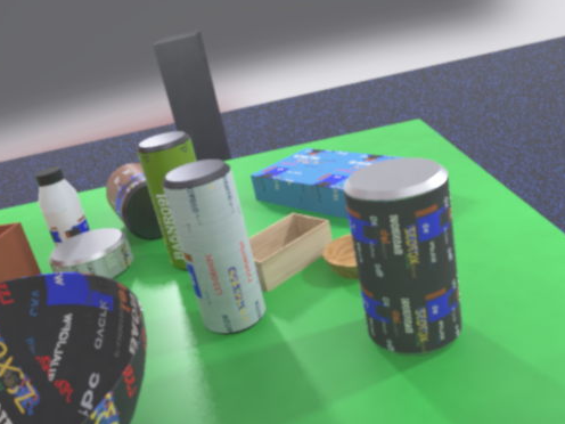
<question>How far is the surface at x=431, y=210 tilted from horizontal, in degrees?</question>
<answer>90 degrees</answer>
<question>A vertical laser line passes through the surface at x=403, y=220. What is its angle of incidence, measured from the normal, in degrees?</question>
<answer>90 degrees</answer>
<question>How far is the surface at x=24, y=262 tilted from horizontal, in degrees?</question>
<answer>90 degrees</answer>
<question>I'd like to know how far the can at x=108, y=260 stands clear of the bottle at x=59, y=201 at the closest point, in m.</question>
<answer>0.012 metres</answer>
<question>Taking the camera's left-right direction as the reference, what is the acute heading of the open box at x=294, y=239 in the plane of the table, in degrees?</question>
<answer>45 degrees</answer>
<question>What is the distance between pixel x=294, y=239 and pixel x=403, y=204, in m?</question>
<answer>0.258 metres</answer>
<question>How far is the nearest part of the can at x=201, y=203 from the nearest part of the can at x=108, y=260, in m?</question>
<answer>0.154 metres</answer>
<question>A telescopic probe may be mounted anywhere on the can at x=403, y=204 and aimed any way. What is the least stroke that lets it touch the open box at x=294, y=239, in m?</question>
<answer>0.110 metres</answer>
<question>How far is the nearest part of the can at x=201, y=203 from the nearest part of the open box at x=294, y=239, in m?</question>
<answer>0.018 metres</answer>
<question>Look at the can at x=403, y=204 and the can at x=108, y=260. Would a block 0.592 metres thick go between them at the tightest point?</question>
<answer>No</answer>
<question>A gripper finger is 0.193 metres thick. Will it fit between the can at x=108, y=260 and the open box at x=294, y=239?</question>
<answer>No</answer>
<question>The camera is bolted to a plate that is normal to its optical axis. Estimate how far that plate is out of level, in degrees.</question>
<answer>68 degrees</answer>
